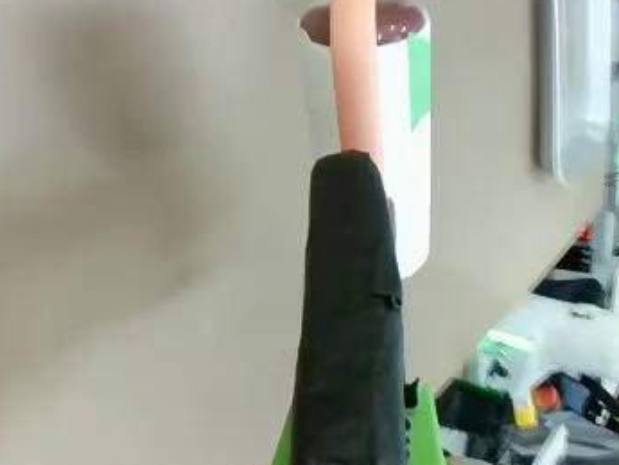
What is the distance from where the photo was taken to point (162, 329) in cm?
29.5

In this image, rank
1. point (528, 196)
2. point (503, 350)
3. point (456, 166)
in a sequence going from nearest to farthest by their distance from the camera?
1. point (456, 166)
2. point (528, 196)
3. point (503, 350)

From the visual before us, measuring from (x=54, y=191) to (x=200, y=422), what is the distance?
0.489 ft

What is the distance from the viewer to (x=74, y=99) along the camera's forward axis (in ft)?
0.786

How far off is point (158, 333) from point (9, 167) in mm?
109

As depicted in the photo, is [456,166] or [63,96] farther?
[456,166]

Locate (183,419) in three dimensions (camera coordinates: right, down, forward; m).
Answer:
(-0.064, 0.094, 0.315)

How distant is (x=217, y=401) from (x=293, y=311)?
7.3 cm

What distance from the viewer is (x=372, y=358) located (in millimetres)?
112

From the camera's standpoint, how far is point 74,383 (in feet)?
0.848

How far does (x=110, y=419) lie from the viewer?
0.904ft

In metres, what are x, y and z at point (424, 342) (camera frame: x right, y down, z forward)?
(0.097, 0.092, 0.537)

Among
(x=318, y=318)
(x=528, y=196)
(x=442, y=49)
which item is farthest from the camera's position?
(x=528, y=196)

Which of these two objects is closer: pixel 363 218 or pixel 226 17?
pixel 363 218

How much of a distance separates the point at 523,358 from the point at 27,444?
90.9 cm

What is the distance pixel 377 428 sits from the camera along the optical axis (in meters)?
0.101

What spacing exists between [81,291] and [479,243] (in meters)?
0.430

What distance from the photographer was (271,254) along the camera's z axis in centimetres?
35.4

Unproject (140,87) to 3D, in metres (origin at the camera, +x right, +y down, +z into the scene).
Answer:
(-0.072, -0.062, 0.265)

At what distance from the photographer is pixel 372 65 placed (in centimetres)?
17.4

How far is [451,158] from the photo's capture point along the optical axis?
0.523 m

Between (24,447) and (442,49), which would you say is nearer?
(24,447)

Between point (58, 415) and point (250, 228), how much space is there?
13.7 centimetres
